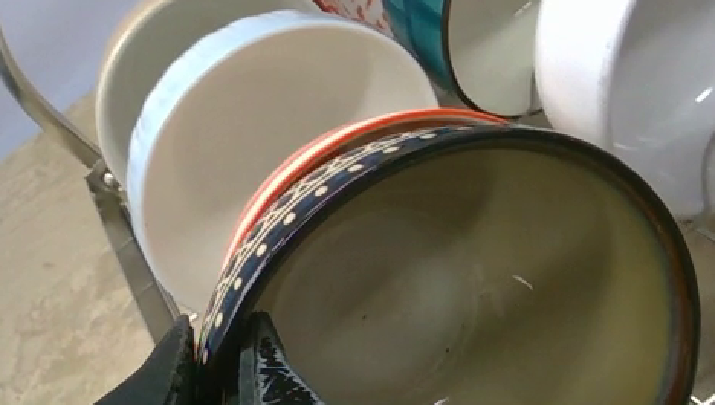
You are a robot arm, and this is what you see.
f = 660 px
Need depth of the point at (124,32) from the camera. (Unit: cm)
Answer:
~25.2 cm
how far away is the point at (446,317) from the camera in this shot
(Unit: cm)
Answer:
~17.5 cm
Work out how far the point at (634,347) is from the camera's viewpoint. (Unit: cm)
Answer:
~15.9 cm
